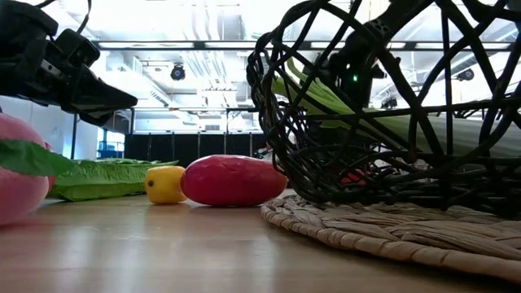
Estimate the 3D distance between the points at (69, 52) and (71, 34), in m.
0.03
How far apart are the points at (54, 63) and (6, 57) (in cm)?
7.4
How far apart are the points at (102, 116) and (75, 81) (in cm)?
12.6
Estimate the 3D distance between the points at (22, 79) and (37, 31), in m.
0.15
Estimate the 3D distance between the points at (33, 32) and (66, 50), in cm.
6.0
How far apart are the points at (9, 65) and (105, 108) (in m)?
0.13
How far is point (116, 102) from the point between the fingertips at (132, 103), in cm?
2.0
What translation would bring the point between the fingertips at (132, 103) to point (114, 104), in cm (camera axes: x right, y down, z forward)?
-2.0, 0.3, -1.2
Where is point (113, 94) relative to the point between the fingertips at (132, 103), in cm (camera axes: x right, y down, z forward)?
-2.2, -1.2, -1.0
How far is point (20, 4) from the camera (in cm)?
37.3
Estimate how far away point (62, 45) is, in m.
0.38
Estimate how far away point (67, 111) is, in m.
0.40
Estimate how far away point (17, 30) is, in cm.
37.1
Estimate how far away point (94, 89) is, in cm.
37.9
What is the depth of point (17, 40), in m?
0.37
